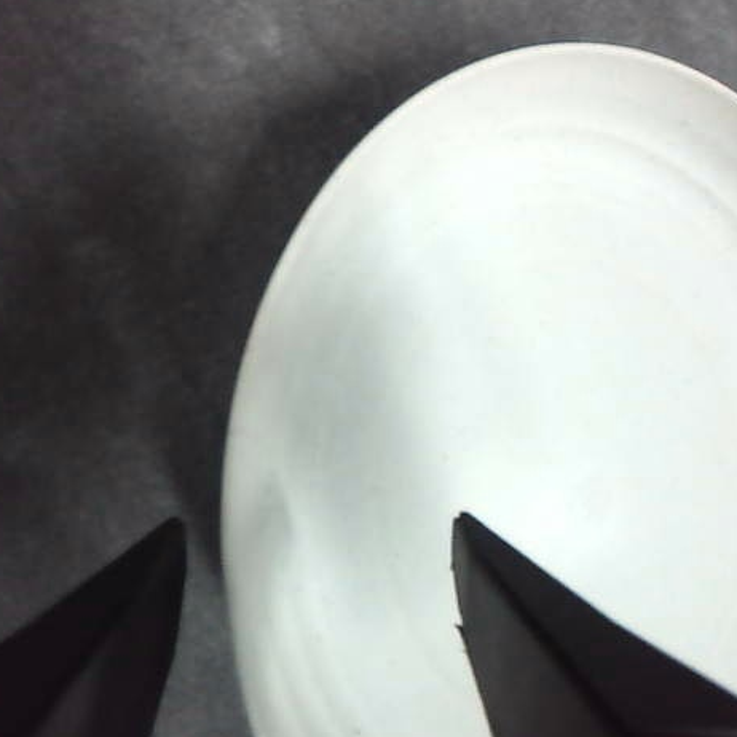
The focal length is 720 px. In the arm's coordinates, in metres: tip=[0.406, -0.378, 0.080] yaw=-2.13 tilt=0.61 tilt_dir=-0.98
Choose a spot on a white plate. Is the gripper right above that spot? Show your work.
White plate: at (538, 321)
Where the gripper would land: (284, 530)
Offset right in the image ≈ 0.072 m
Offset up in the image ≈ 0.053 m
Image right, in the arm's axes = (cos(yaw), sin(yaw)) = (cos(-2.13), sin(-2.13)) = (-0.531, -0.848)
Image up, in the arm's axes = (-sin(yaw), cos(yaw)) = (0.848, -0.531)
Move = offset right · image right + offset up · image up = 0.072 · (-0.531, -0.848) + 0.053 · (0.848, -0.531) = (0.007, -0.089) m
Goal = tip + move = (0.406, -0.378) + (0.007, -0.089) = (0.413, -0.467) m
Length of the move = √(0.007² + (-0.089)²) = 0.089 m
Lined up (within 0.02 m)? 0.089 ≥ 0.02, so no
